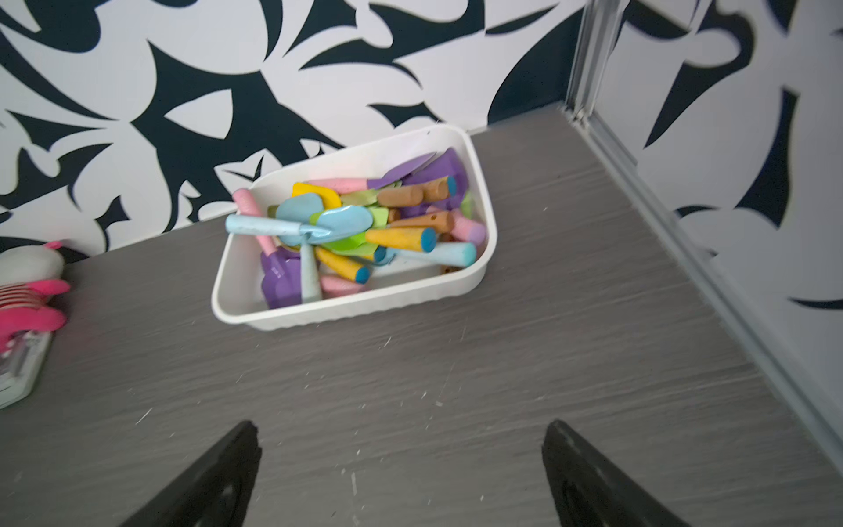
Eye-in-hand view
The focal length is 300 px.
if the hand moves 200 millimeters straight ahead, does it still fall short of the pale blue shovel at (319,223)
yep
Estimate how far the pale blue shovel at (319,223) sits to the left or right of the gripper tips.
125 millimeters to the left
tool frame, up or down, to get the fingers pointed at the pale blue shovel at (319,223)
down
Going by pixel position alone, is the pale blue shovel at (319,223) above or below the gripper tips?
above
